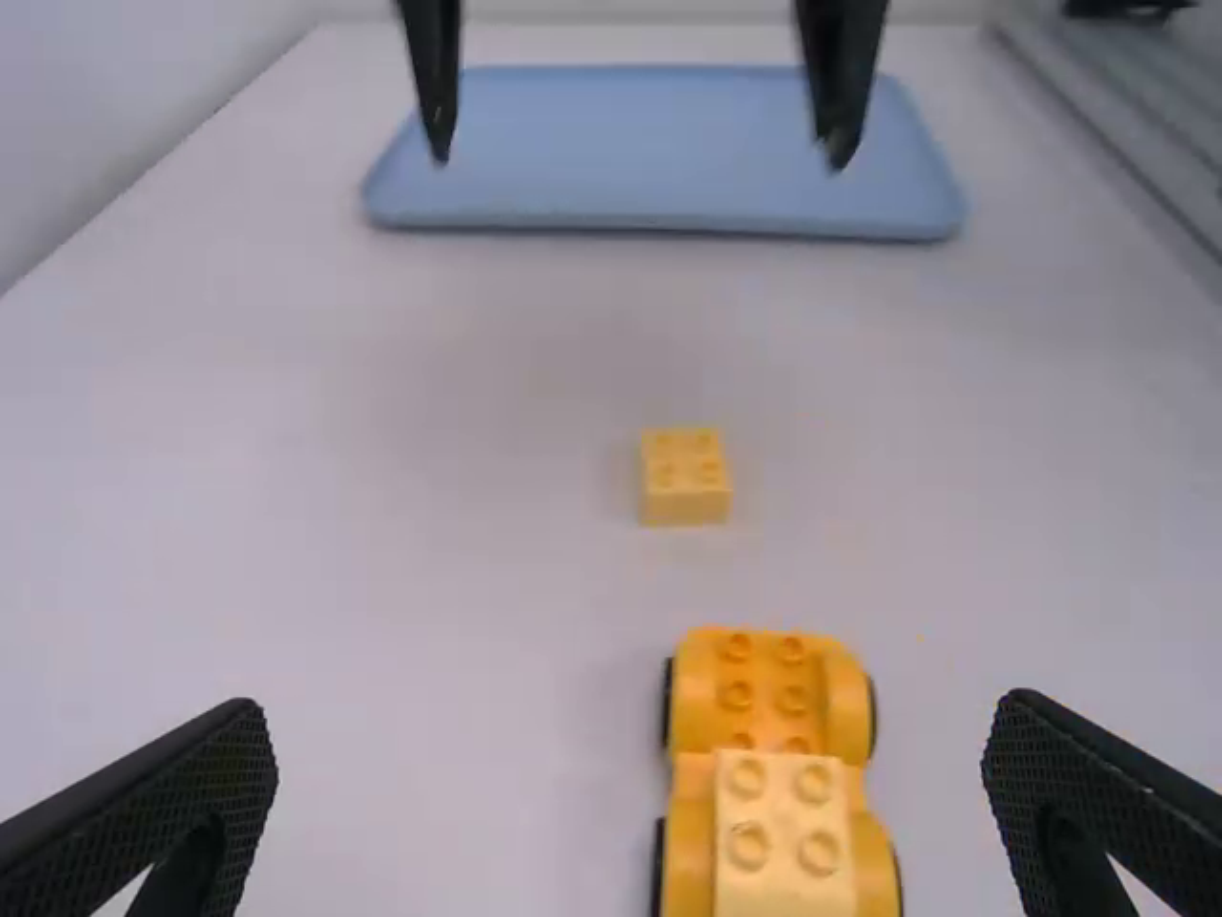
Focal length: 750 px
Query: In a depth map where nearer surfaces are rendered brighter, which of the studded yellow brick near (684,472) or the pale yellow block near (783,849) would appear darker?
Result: the studded yellow brick
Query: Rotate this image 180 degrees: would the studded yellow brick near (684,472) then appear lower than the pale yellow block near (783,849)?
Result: yes
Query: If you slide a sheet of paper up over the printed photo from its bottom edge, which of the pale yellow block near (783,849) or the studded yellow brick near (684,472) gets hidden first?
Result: the pale yellow block
